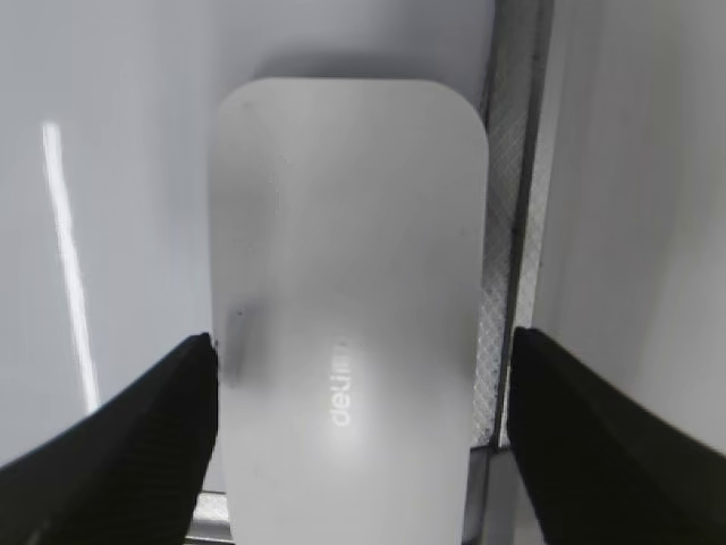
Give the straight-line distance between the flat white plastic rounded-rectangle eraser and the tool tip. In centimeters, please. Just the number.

1.8

